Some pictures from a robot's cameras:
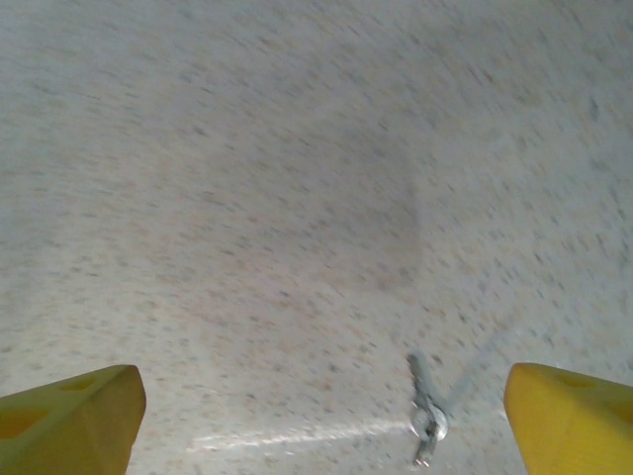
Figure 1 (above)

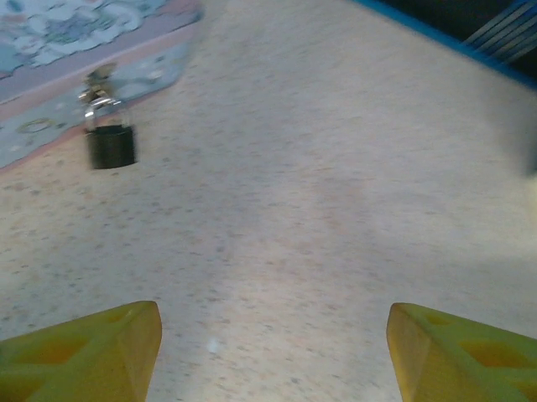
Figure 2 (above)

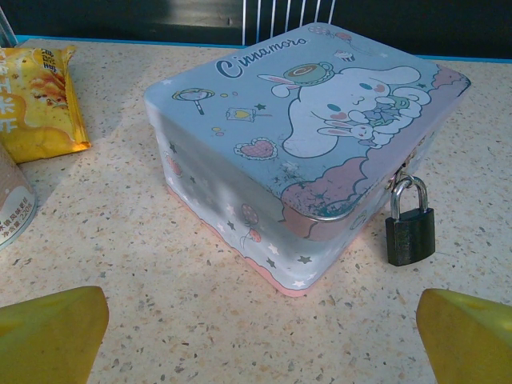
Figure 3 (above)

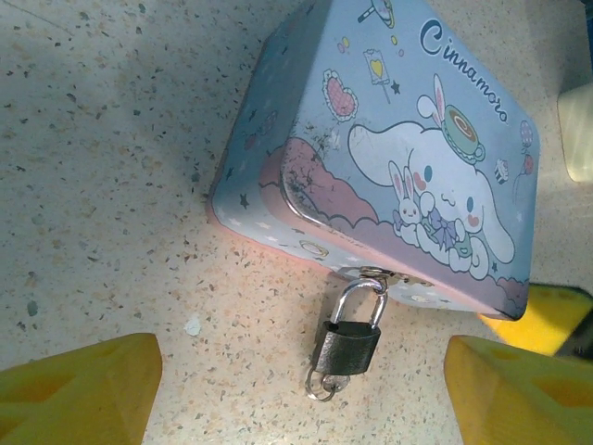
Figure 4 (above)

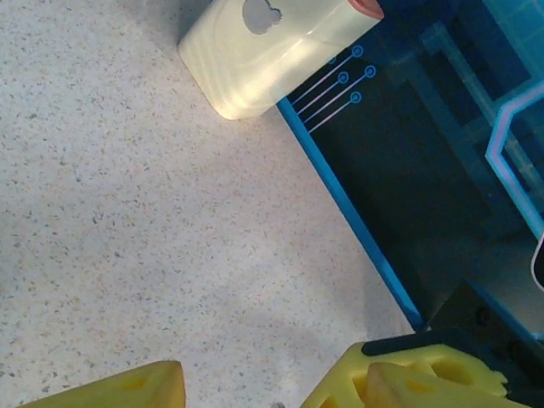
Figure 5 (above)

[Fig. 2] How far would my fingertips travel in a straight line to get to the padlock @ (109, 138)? The gap from the gripper tips to the padlock @ (109, 138) is around 184 mm.
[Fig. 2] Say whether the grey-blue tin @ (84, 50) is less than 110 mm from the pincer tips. no
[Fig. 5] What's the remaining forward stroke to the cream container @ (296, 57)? Along the gripper's pointing direction, the cream container @ (296, 57) lies ahead of the fingertips by 445 mm.
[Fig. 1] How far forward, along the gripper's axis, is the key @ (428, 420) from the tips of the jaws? Along where the gripper points, the separation between its tips and the key @ (428, 420) is 58 mm.
